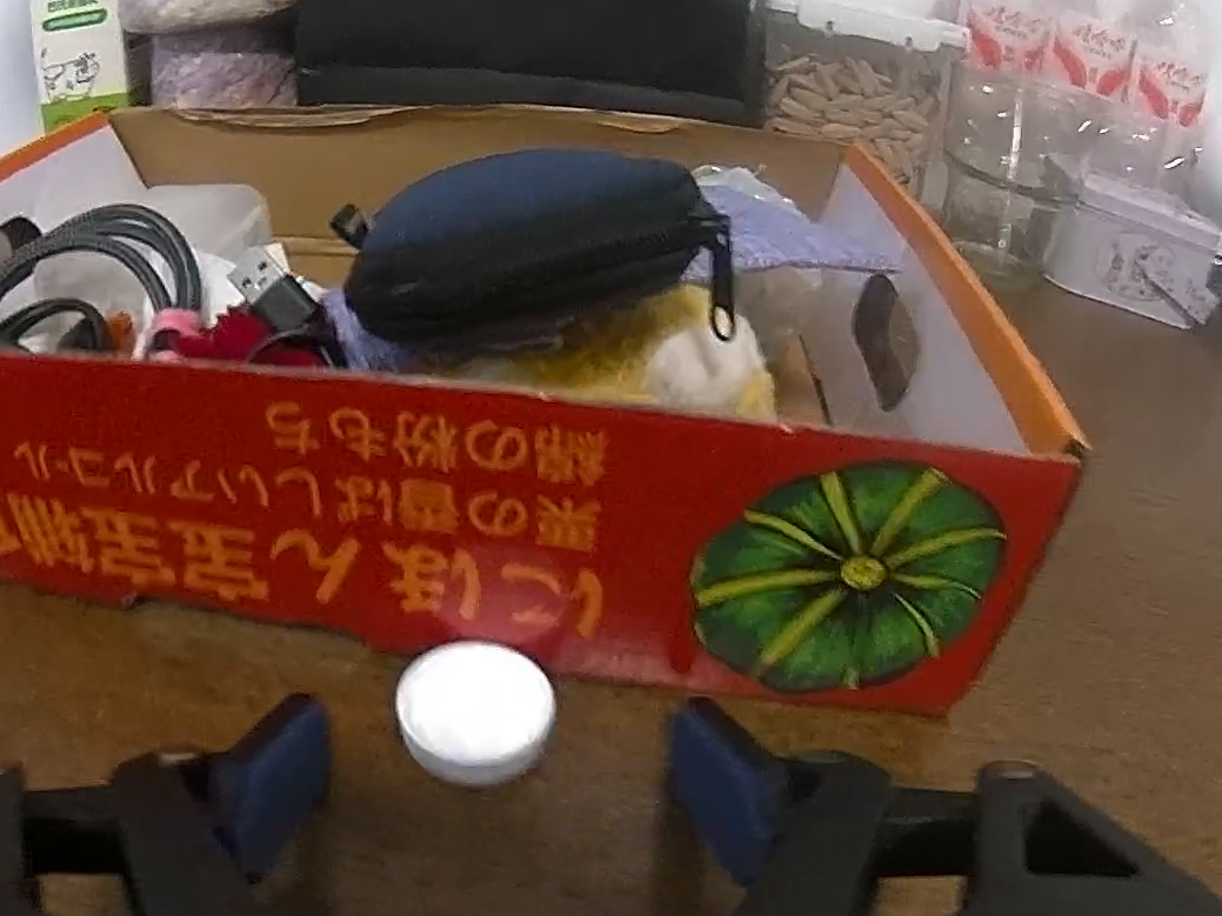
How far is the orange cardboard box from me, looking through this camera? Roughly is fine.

About 0.15 m

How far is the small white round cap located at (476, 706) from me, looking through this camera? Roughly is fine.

About 0.17 m

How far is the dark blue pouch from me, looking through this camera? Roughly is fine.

About 0.15 m

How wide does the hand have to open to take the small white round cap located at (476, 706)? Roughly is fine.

About 0.03 m

